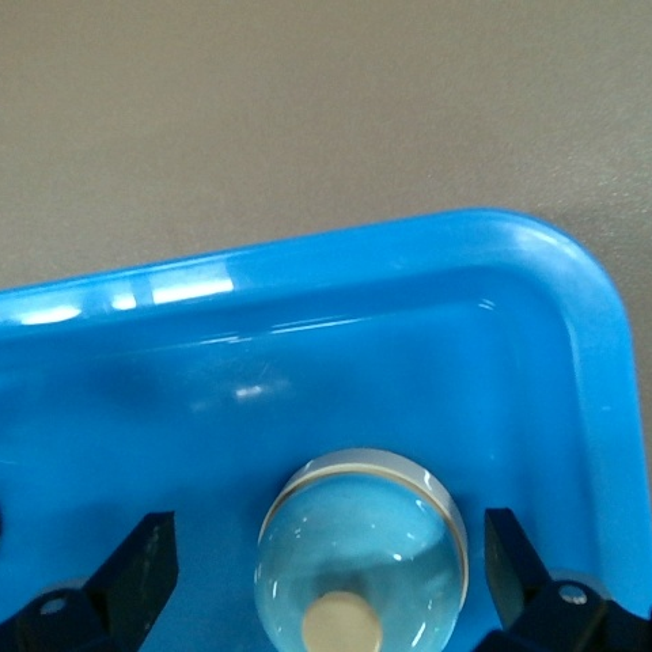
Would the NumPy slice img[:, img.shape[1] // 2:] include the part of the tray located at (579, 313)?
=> Yes.
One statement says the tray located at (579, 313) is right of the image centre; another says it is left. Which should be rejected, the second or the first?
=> The second.
